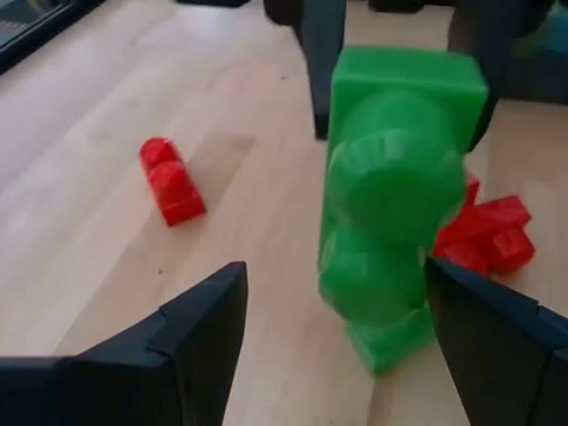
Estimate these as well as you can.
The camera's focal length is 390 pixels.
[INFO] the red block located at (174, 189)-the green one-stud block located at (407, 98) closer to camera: the green one-stud block
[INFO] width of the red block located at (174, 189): 2.7 centimeters
